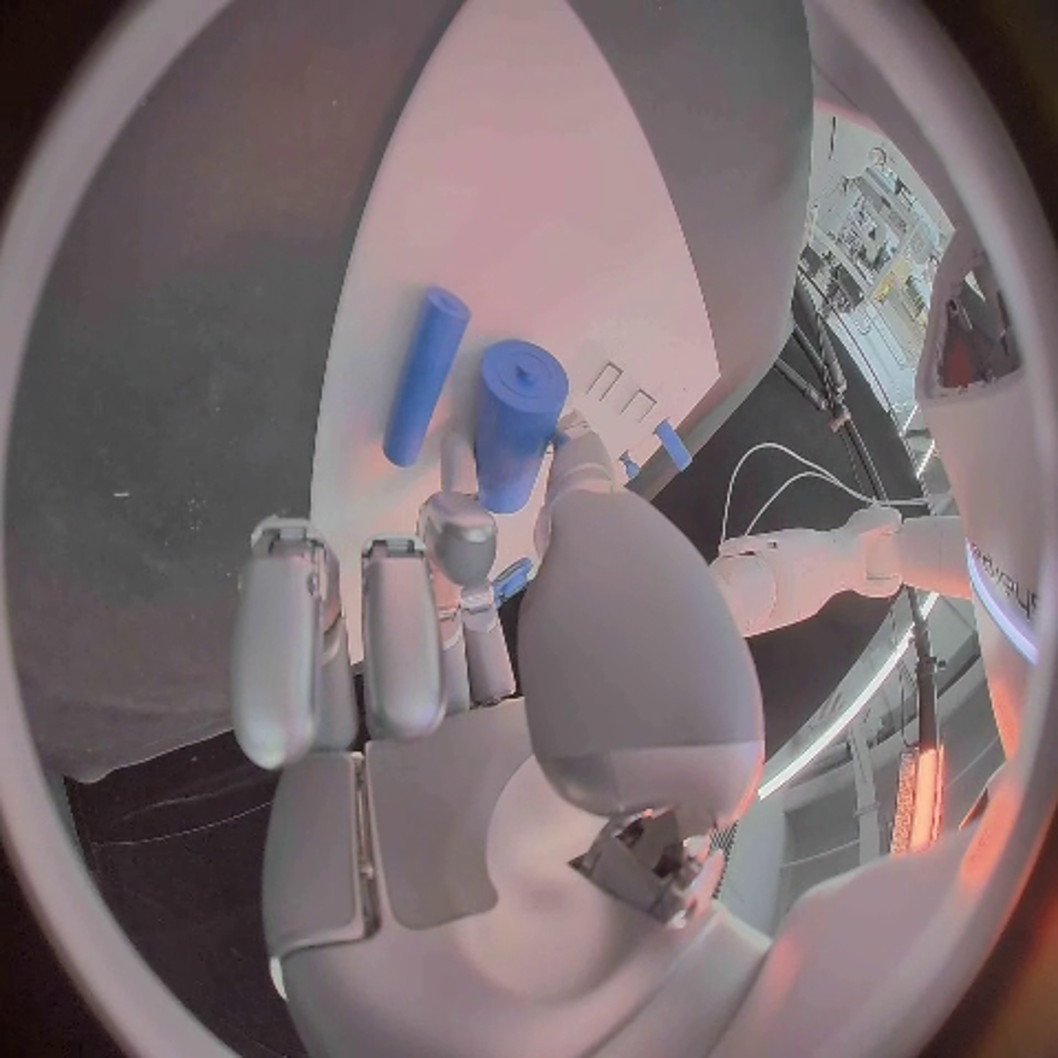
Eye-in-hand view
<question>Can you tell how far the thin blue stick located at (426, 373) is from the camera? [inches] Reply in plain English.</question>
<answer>The thin blue stick located at (426, 373) sits 3.3 inches from the camera.</answer>
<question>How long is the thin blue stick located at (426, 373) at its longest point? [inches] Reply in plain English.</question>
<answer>The real-world length of the thin blue stick located at (426, 373) comes to approximately 2.1 inches.</answer>
